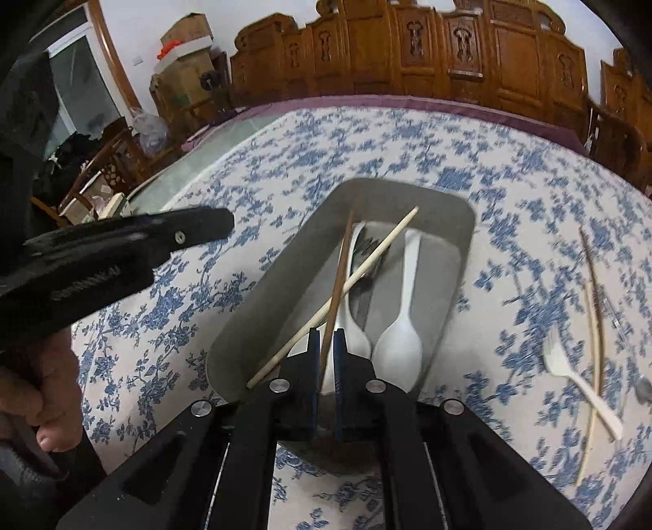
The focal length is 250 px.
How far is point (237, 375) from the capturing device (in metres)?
0.159

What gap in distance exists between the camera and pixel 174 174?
1.832 ft

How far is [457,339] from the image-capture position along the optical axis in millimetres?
162

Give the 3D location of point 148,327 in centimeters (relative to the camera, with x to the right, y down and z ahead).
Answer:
(-20.7, 6.2, 23.8)

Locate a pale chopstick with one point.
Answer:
(596, 361)

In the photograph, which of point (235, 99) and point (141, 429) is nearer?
point (141, 429)

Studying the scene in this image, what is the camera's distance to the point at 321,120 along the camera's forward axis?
1.631 feet

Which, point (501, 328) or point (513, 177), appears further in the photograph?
point (513, 177)

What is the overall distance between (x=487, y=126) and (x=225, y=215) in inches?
20.39

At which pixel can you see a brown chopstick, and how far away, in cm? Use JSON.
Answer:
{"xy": [340, 273], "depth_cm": 18.2}

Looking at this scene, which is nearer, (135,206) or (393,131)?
(393,131)

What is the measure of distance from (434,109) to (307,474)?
3.460 ft

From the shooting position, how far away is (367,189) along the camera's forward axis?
0.726 feet

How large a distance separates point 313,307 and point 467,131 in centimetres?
42.6

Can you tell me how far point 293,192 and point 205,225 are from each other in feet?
0.732

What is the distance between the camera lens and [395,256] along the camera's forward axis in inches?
8.53

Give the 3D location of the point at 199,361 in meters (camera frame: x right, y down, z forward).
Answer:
(-0.113, 0.079, 0.198)

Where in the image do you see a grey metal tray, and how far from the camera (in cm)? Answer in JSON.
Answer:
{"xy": [461, 249], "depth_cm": 19.9}

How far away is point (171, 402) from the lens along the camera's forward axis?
6.98 inches

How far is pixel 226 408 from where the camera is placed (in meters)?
0.070

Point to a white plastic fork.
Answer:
[579, 383]
